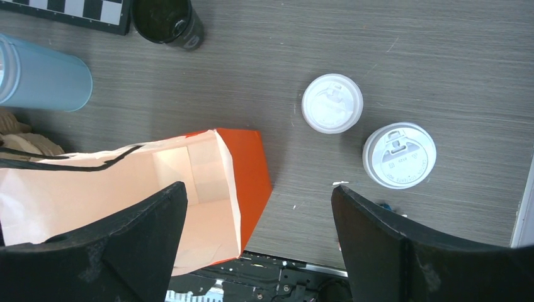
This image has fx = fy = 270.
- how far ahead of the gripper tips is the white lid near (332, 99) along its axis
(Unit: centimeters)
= 25.5
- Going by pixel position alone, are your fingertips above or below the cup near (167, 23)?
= Below
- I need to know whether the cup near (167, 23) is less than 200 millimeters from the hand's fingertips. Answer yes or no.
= No
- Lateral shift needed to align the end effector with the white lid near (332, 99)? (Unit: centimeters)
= right by 11.1
